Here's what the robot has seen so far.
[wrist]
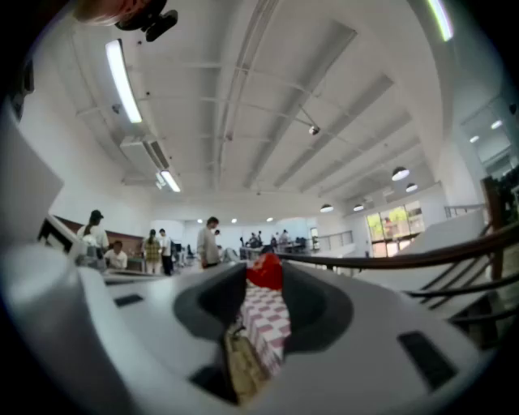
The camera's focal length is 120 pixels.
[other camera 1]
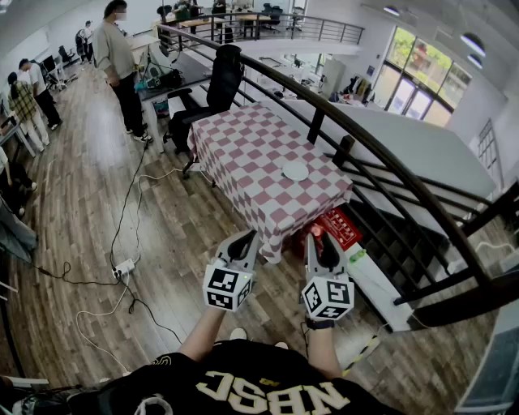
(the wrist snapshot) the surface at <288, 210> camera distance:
579 cm
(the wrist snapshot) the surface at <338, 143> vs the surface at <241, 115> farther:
the surface at <338, 143>
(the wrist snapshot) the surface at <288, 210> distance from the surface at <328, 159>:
286 cm
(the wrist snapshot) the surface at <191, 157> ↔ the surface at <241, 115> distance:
191 cm
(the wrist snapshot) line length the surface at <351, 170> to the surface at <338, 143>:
197 cm
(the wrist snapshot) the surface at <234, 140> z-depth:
285 cm
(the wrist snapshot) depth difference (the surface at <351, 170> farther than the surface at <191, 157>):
141 cm
